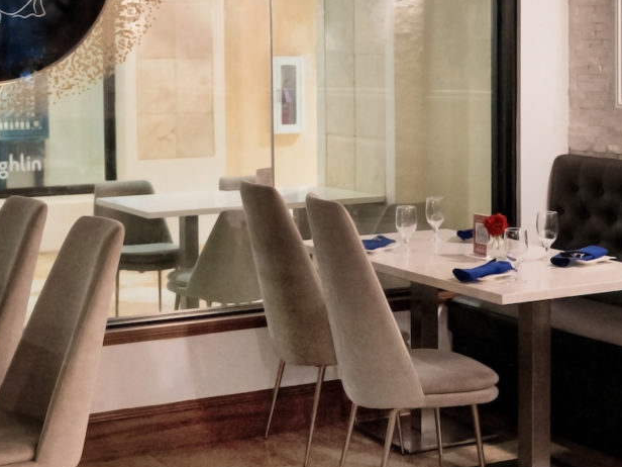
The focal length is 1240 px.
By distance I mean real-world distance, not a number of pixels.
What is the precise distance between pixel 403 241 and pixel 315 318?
44 cm

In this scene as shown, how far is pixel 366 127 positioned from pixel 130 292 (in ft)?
3.82

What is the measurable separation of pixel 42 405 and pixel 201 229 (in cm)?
147

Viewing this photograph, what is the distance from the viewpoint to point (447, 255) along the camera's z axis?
4407 mm

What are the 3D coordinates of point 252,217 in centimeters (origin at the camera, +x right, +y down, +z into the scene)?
(-20, -6, 427)

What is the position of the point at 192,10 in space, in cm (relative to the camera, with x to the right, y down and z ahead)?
(-45, -85, 470)

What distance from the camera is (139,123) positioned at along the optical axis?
183 inches

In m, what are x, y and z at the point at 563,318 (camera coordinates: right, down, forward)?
(0.94, 0.31, 4.73)

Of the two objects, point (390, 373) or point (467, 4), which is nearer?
point (390, 373)

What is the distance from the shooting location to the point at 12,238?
3910mm

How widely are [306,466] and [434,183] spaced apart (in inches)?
54.6

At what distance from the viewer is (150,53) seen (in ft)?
15.2

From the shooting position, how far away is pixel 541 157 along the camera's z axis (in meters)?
5.46

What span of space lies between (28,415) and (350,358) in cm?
103

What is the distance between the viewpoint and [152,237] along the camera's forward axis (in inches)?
186

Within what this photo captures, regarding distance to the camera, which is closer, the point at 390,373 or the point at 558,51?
the point at 390,373

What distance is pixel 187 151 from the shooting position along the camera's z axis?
4731 mm

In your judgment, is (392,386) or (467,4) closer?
(392,386)

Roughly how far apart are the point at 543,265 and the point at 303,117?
1.21 metres

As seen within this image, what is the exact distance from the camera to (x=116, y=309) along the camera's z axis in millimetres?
4723

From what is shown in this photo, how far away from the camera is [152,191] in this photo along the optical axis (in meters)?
4.69
